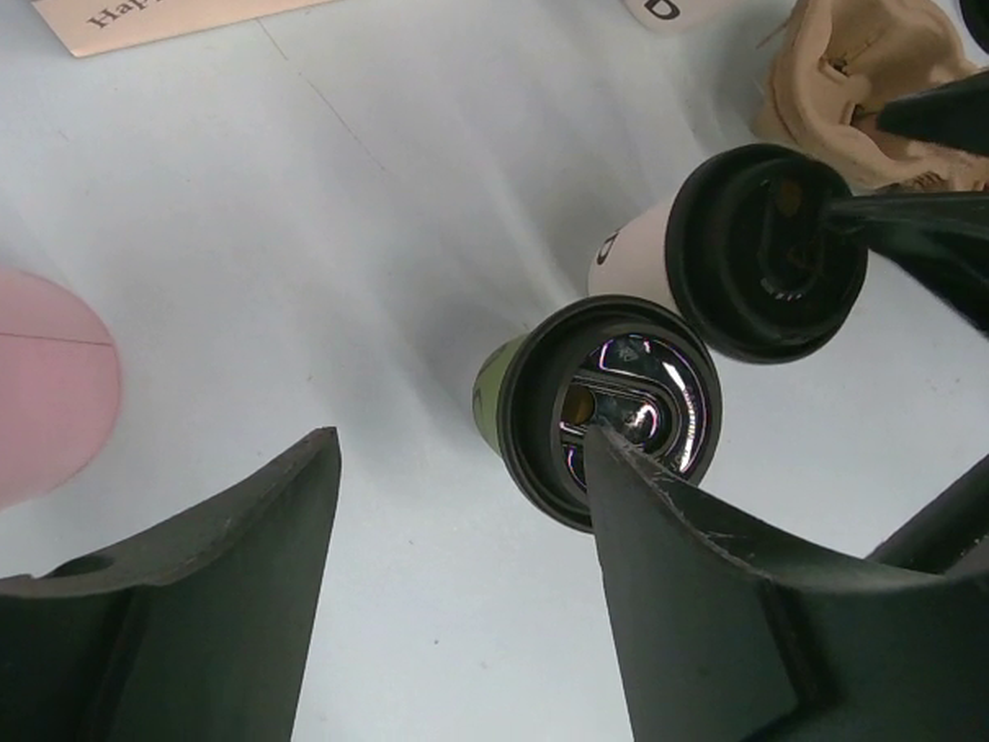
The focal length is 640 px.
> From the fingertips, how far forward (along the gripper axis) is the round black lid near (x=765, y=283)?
9.5 centimeters
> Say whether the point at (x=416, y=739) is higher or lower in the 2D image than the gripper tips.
lower
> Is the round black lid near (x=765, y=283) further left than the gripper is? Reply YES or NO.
NO
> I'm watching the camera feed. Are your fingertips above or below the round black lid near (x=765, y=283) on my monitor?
below
